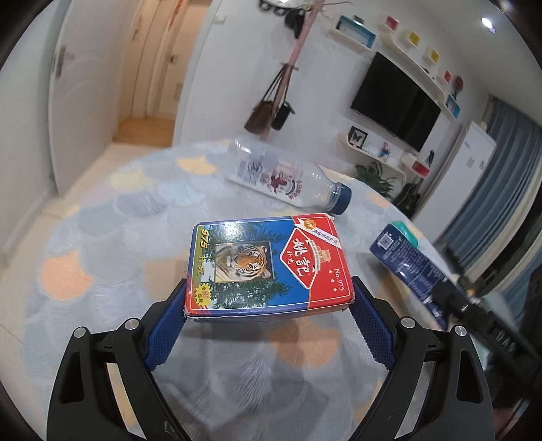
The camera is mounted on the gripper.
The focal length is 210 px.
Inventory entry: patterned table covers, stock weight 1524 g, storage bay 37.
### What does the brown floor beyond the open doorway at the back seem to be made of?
Wood

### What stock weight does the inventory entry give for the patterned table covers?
The entry gives a stock weight of 1524 g.

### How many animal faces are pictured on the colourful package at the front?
There is one animal face on the package.

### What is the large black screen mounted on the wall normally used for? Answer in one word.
Watching

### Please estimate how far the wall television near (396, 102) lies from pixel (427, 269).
78.3 inches.

